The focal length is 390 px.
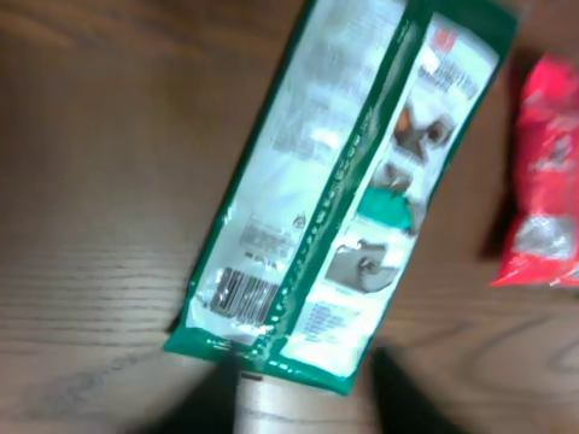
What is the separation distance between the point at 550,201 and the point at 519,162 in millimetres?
35

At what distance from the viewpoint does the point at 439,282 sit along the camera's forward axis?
11.85 inches

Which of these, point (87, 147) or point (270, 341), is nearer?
point (87, 147)

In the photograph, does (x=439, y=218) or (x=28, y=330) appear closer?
(x=28, y=330)

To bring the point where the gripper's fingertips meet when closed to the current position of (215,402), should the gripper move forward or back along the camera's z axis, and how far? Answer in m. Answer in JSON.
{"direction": "back", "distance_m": 0.022}

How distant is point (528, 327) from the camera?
33.1 centimetres

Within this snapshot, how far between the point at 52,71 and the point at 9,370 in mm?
180

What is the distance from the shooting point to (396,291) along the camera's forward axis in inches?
11.55

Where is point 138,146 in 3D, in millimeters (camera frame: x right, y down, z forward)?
(-90, -42, 235)

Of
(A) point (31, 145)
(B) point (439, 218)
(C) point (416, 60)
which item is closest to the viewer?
(A) point (31, 145)

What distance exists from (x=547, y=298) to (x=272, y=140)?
0.901ft

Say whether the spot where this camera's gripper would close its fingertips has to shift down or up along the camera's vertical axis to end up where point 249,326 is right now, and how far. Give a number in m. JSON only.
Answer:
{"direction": "down", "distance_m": 0.038}

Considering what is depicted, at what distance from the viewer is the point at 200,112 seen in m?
0.239

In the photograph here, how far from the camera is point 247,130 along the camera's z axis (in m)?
0.248

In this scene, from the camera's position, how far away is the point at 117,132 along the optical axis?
231 millimetres

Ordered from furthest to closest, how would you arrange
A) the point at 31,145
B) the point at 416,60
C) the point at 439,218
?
the point at 439,218, the point at 416,60, the point at 31,145

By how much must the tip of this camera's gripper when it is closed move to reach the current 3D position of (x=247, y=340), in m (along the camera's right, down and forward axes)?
(-0.030, 0.048, 0.166)

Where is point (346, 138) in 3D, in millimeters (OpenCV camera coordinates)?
(37, -50, 248)

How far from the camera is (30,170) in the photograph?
22.5 centimetres

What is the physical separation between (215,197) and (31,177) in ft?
0.338

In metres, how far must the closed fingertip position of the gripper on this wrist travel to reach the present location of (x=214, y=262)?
0.167

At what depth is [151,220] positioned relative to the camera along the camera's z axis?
9.62 inches

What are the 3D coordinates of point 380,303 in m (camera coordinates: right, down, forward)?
(0.064, 0.060, 0.272)

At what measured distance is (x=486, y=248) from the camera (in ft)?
1.003

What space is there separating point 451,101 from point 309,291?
158mm

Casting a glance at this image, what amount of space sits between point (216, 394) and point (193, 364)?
0.689 ft
